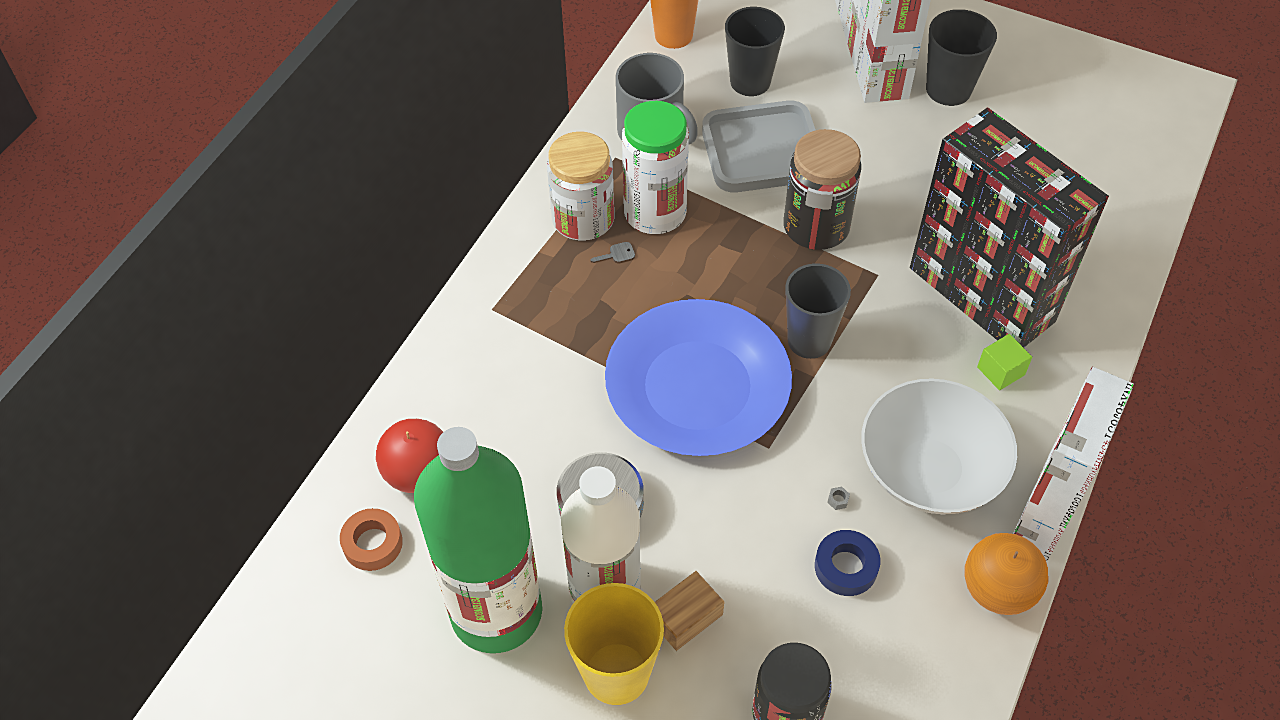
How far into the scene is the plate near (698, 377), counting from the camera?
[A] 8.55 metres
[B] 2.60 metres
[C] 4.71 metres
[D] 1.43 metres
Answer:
D
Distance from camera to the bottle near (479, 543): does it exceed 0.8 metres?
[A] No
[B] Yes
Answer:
B
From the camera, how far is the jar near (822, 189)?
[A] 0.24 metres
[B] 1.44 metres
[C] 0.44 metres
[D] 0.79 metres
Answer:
B
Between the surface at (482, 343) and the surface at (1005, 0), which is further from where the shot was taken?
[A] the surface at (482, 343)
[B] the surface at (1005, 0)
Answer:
B
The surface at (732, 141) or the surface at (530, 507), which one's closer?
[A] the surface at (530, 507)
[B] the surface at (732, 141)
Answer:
A
